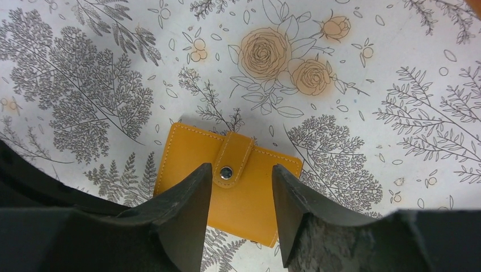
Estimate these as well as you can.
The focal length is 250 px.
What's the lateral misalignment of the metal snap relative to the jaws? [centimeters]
1.2 centimeters to the left
